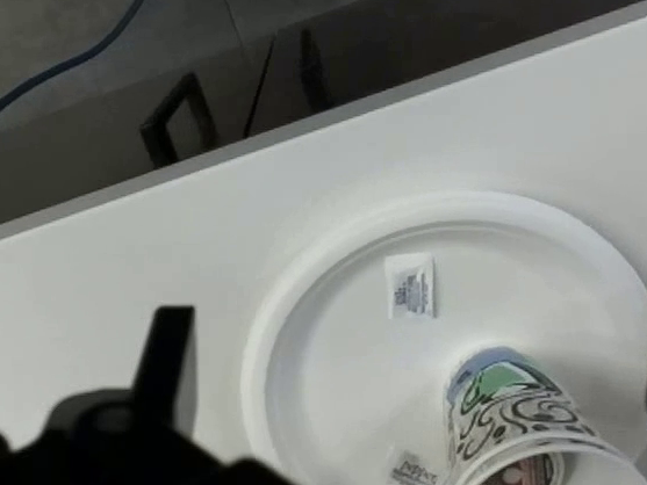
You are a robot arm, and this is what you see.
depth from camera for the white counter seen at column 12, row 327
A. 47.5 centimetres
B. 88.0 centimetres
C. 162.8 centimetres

A

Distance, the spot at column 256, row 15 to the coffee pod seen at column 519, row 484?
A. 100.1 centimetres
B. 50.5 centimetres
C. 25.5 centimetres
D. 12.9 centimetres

A

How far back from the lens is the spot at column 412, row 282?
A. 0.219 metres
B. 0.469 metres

B

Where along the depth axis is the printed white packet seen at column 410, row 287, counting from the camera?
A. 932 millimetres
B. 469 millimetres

B

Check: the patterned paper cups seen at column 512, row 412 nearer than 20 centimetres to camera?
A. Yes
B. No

B

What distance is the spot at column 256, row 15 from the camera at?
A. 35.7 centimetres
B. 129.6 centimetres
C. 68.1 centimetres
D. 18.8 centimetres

B

